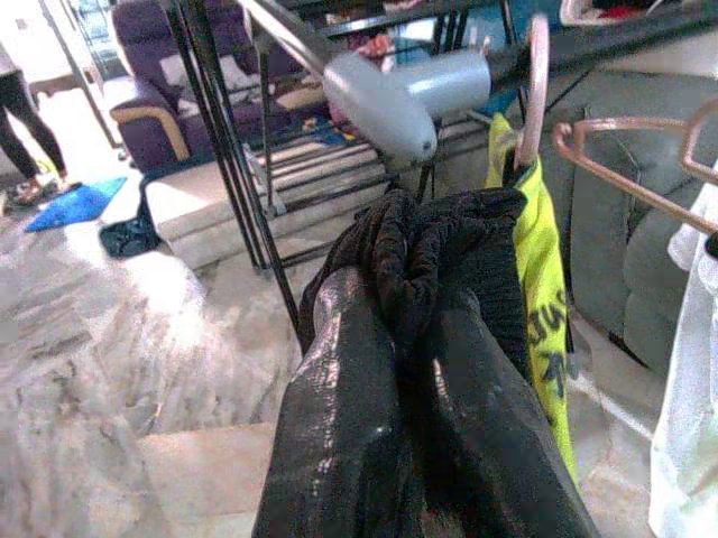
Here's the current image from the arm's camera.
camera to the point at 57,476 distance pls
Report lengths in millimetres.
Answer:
Roughly 927 mm.
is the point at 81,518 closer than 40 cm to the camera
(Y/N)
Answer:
N.
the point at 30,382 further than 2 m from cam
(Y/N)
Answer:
N.
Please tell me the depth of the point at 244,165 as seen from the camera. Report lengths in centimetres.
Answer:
Roughly 77.8 cm.
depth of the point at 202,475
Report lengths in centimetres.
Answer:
Roughly 88.7 cm.
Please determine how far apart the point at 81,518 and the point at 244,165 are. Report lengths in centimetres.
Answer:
Roughly 72.7 cm.
